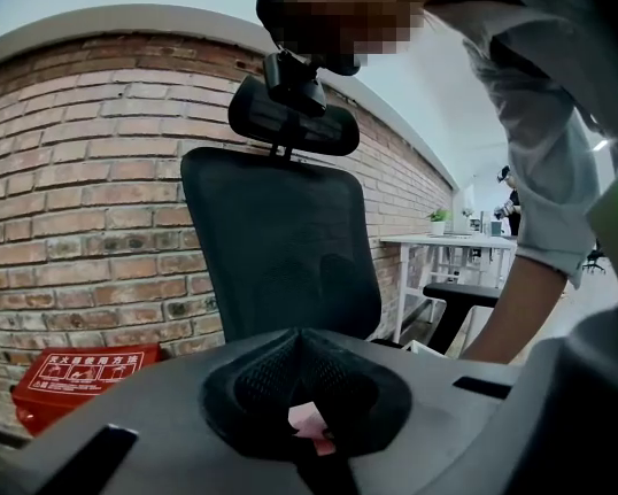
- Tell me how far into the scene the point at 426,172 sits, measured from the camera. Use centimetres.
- 157.5 cm
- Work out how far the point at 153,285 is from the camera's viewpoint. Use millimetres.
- 340 mm
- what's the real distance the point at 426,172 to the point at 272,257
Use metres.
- 1.983 m
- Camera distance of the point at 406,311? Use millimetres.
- 1272 mm
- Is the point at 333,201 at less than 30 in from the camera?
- yes
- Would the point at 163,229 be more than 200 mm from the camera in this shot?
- yes
